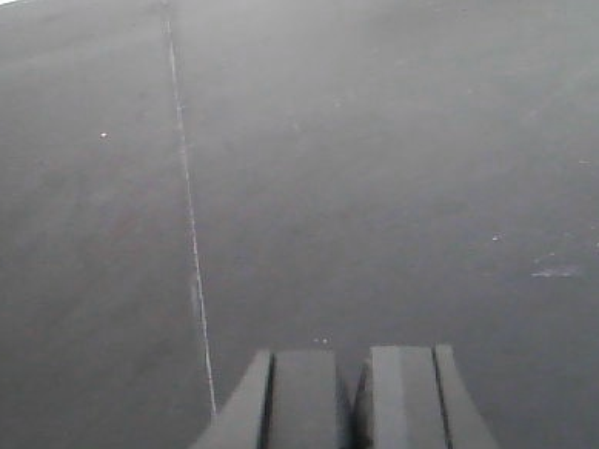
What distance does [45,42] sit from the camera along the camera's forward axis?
25.54 inches

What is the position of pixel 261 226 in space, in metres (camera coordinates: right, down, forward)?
(-0.019, 0.001, 0.383)

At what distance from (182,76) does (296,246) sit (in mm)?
230

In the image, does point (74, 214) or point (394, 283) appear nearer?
point (394, 283)

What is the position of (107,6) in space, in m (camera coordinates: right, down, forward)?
(-0.170, -0.194, 0.688)

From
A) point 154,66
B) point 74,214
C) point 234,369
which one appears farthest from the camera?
point 154,66

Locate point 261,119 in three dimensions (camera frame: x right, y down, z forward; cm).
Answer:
(-2.4, -6.5, 47.1)

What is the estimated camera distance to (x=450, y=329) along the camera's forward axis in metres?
0.302

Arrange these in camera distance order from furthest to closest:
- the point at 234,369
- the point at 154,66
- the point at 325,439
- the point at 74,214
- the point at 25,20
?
the point at 25,20 → the point at 154,66 → the point at 74,214 → the point at 234,369 → the point at 325,439

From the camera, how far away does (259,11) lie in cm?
61.2

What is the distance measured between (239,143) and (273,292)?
136 millimetres

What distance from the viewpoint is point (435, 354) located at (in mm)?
108

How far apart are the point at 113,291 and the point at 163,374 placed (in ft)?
0.218

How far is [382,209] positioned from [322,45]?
205 mm

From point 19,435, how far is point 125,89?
0.974 feet

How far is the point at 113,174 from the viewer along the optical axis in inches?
17.87

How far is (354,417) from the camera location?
100mm

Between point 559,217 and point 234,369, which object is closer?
point 234,369

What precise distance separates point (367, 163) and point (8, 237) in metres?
0.197

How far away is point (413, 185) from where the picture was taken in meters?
0.383

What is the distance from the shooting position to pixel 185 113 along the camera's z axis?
1.632ft

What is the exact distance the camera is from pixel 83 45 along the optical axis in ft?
2.066

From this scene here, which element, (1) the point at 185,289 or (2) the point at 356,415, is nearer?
(2) the point at 356,415
